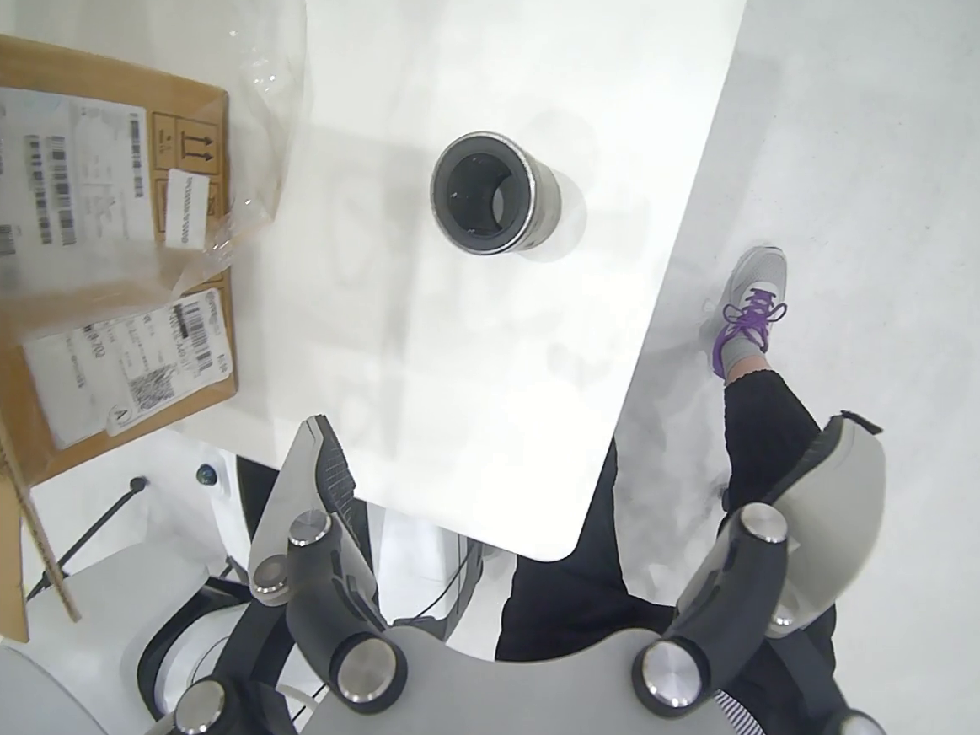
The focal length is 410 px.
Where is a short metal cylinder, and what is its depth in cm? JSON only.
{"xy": [495, 200], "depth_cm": 23.9}
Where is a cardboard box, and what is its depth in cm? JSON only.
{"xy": [91, 163], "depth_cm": 20.1}
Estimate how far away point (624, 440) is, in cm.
91.8
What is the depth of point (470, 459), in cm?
31.2
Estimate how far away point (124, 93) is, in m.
0.205
